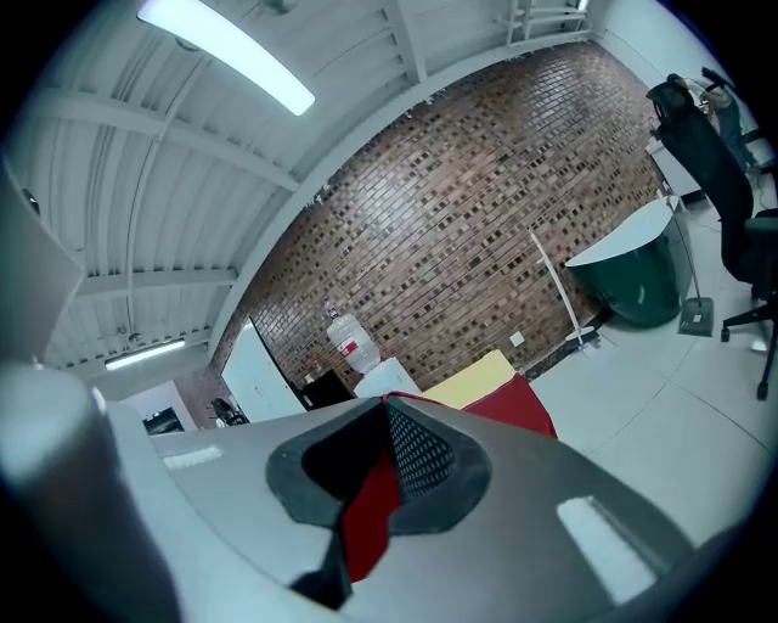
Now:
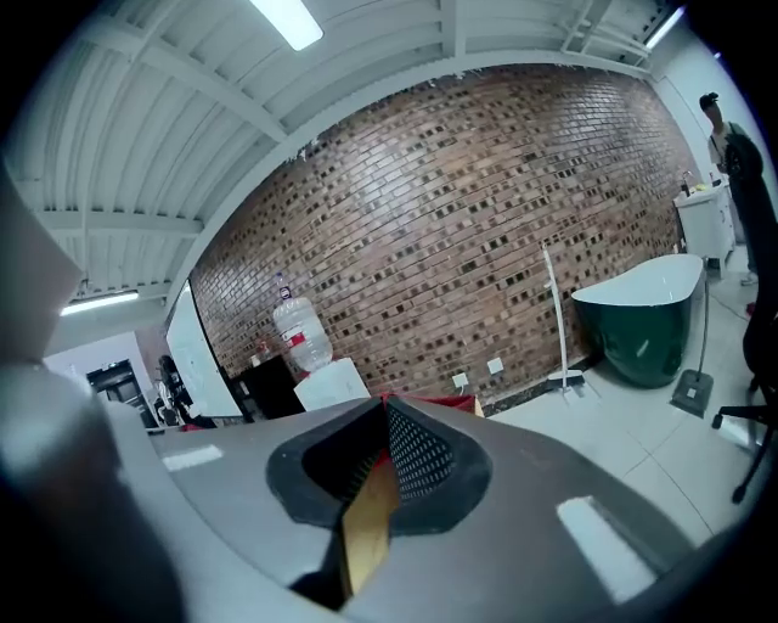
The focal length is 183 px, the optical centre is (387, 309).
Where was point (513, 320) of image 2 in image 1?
[522, 297]
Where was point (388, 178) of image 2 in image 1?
[394, 206]
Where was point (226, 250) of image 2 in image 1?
[267, 289]
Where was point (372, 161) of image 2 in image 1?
[378, 195]
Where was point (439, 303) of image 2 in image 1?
[458, 297]
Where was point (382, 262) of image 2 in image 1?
[405, 273]
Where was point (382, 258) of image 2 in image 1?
[404, 271]
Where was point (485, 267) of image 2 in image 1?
[488, 259]
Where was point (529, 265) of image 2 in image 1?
[524, 249]
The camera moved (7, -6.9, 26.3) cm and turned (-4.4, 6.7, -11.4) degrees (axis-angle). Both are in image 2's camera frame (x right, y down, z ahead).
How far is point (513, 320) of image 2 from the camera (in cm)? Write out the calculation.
In image 1: (522, 297)
Lens distortion: too large to triangulate
Depth by eye ≈ 101.8 cm
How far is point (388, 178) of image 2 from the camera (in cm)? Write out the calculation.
In image 1: (394, 206)
Lens distortion: too large to triangulate
Depth by eye ≈ 103.0 cm
